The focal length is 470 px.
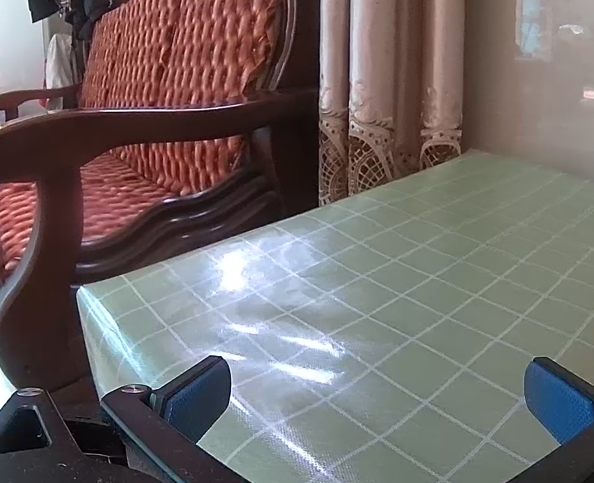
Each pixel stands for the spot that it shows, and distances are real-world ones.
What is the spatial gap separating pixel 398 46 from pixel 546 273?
1.330 ft

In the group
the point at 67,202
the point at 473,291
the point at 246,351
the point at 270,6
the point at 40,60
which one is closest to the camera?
the point at 246,351

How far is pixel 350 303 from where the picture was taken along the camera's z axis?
28.9 centimetres

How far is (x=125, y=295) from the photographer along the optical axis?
12.38 inches

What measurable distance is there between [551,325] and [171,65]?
100.6 centimetres

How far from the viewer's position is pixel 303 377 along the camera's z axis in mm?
232

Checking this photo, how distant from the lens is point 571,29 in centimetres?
47.3

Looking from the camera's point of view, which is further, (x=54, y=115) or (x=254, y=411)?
(x=54, y=115)

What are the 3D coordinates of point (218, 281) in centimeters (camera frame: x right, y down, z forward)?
(-5.4, 2.7, 32.3)

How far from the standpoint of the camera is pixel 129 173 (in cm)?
118.1

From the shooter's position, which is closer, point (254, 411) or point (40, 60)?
point (254, 411)

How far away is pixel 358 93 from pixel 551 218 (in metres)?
0.312

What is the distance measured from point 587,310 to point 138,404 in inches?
10.67

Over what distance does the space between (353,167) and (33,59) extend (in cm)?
234.0

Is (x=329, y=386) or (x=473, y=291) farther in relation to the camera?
(x=473, y=291)

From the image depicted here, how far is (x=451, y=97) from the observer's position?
592 millimetres

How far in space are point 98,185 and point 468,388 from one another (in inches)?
40.00

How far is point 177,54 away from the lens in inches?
39.30

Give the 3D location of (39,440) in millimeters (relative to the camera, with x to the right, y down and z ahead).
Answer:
(-57, 41, 84)

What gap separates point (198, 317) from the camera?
0.286 metres

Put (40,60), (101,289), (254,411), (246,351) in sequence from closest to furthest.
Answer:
(254,411), (246,351), (101,289), (40,60)

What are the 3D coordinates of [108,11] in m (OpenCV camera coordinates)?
(-0.796, -0.912, 1.650)

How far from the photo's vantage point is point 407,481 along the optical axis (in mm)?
168
